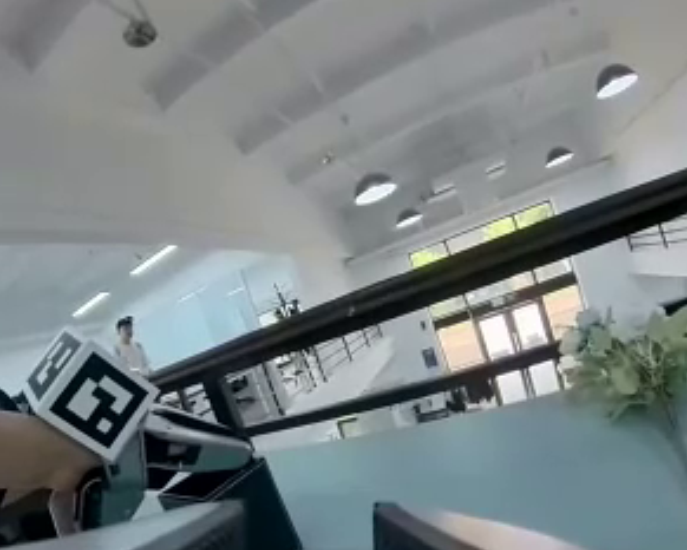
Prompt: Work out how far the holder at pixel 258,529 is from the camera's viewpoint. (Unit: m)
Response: It's 0.30 m away.

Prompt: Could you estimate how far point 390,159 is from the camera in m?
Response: I'd estimate 6.53 m.

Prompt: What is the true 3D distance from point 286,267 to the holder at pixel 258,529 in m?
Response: 5.74 m or so.

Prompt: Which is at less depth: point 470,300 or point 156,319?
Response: Point 156,319 is nearer the lens.

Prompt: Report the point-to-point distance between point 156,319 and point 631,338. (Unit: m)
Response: It's about 6.68 m.

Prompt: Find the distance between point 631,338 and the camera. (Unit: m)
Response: I'd say 0.38 m.

